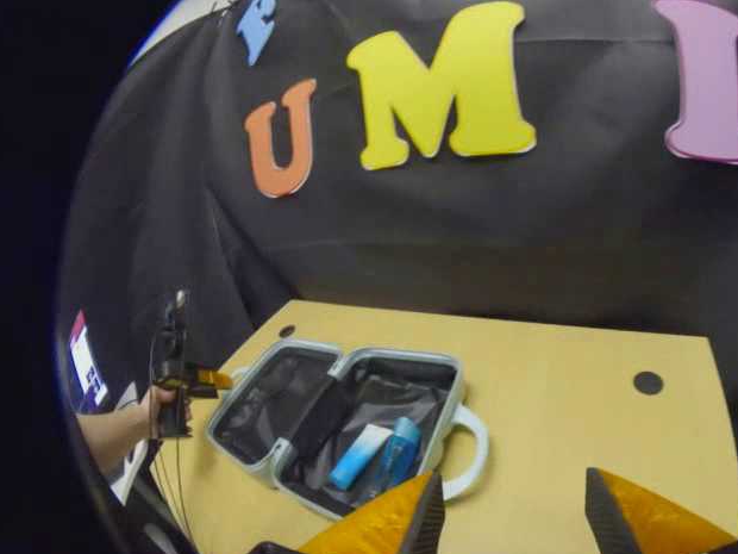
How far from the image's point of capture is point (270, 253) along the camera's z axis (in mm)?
940

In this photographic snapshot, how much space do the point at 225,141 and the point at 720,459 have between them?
1.12 m

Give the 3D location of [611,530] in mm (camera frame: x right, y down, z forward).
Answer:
(64, 82, 73)

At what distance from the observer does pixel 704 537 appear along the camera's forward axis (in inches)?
1.86

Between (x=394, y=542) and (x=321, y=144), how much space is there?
81.6 cm

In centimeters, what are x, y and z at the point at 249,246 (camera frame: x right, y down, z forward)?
(-31.0, -9.9, 97.1)

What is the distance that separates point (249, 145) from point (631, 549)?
92.5cm

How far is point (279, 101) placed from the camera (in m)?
0.75

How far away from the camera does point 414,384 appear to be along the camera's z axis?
0.57 metres

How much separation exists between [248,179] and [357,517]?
870 millimetres

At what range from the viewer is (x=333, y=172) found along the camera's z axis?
80.9 cm

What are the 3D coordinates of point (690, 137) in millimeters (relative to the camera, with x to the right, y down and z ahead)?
(445, -278, 415)

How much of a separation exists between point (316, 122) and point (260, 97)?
160mm

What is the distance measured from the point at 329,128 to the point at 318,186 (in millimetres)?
145

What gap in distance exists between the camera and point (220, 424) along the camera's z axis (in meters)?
0.60

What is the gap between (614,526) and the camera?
0.232 feet

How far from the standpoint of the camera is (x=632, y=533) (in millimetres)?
62

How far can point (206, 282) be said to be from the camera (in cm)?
100.4
